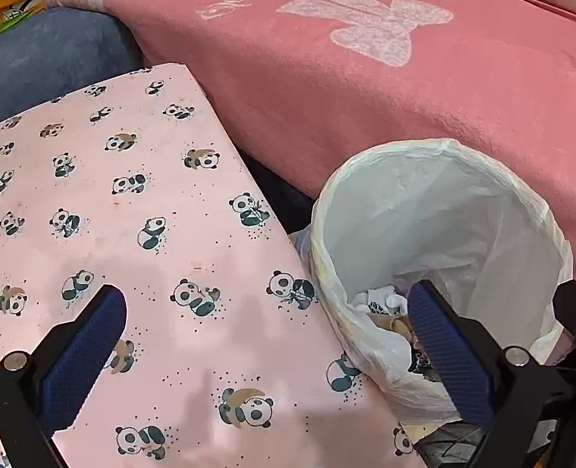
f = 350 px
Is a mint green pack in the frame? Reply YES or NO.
NO

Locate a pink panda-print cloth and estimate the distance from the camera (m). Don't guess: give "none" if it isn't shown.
column 43, row 245, 0.265 metres

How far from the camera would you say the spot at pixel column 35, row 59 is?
0.504 metres

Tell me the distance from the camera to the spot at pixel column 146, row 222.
0.285 metres

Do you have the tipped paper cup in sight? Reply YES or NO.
NO

